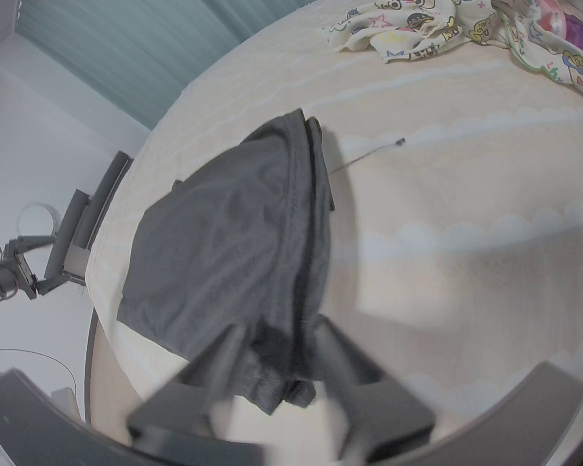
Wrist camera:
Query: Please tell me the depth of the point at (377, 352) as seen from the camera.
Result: around 84 mm
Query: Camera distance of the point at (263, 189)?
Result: around 161 mm
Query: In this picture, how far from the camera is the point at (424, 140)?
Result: around 108 mm
